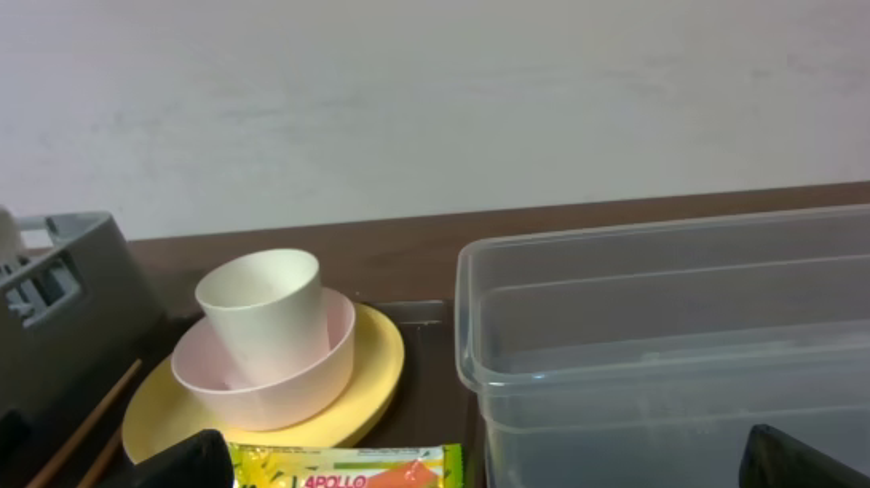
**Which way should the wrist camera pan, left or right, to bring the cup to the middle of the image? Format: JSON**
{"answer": "left"}

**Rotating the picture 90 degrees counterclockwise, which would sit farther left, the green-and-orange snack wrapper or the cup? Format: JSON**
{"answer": "the cup"}

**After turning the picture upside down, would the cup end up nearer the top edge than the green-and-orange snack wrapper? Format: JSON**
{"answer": "no"}

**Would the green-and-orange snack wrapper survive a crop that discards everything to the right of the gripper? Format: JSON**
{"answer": "yes"}

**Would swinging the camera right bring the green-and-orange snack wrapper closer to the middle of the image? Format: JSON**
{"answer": "no"}

